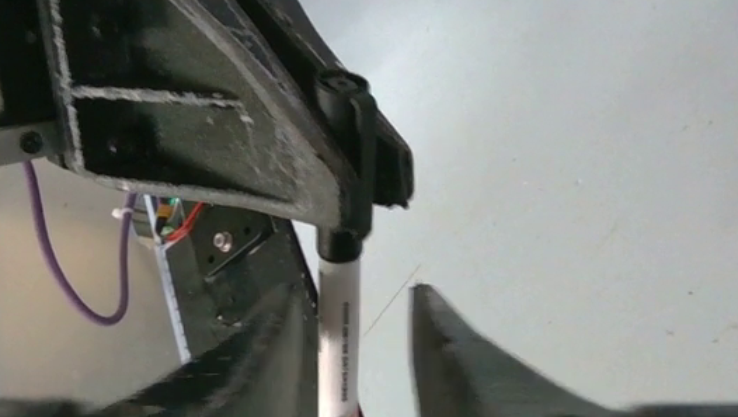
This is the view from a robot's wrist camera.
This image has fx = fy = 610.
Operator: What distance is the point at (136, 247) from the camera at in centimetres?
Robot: 50.3 cm
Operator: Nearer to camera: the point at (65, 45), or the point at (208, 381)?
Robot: The point at (208, 381)
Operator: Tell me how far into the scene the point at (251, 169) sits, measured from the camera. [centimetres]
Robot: 13.5 cm
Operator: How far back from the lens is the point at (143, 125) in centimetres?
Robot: 15.6 cm
